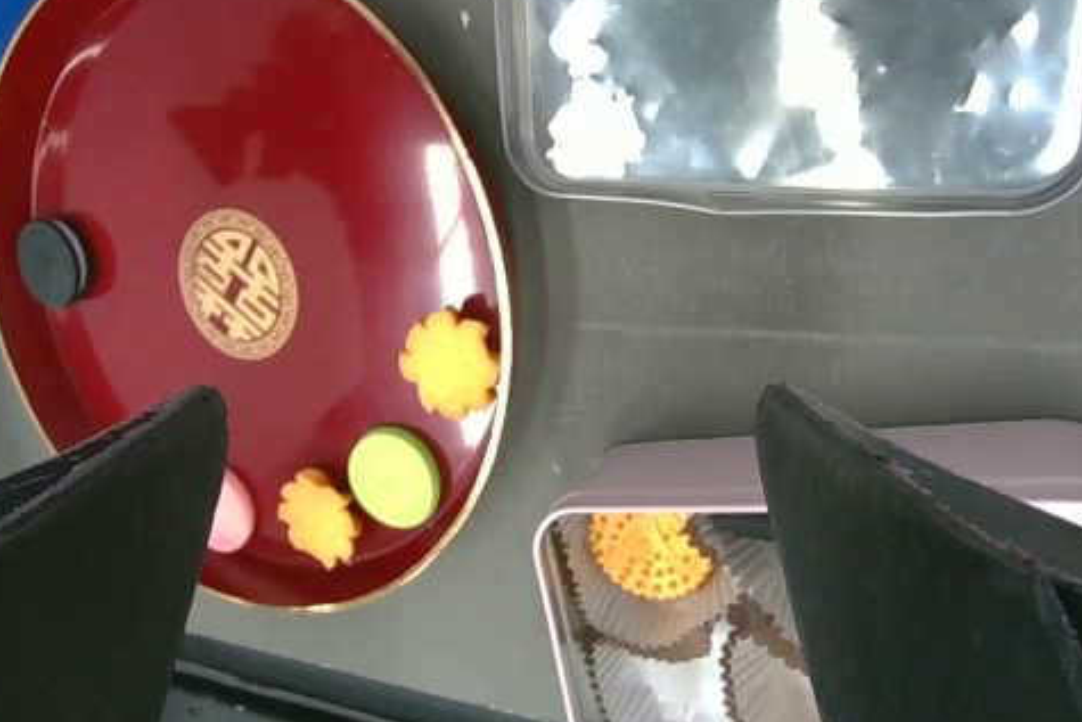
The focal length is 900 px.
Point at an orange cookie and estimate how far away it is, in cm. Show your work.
Pixel: (317, 515)
Edge pixels: (285, 486), (351, 552)
Size in the image = sqrt((351 - 285)^2 + (552 - 486)^2) = 93 px
Physical size ≈ 4.2 cm
Distance from the camera = focal length * physical size / size in the image = 900 * 4.2 / 93 = 40.6 cm
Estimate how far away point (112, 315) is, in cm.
45.4
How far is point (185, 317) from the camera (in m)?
0.431
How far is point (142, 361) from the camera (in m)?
0.452
